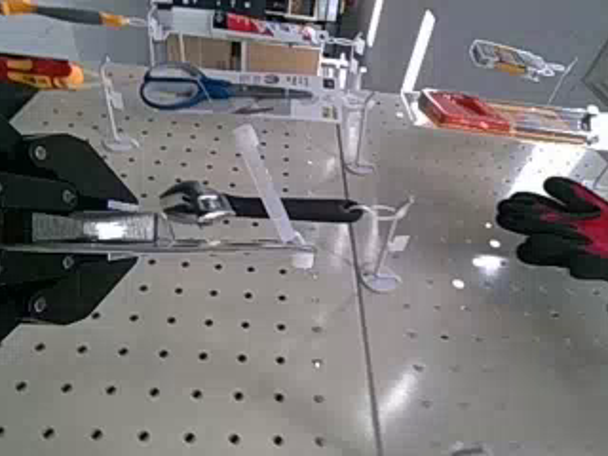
true distance the point at (430,198) to the point at (284,29): 12 in
the point at (550,409)/the point at (284,29) farther from lens: the point at (284,29)
camera range to the point at (462,337): 14 in
which farther the point at (327,325) or the point at (219,173): the point at (219,173)
distance from camera to the point at (430,198): 19 in
Euclidean the point at (550,409)–the point at (462,337): 3 in
viewer distance to the point at (0,418): 10 in
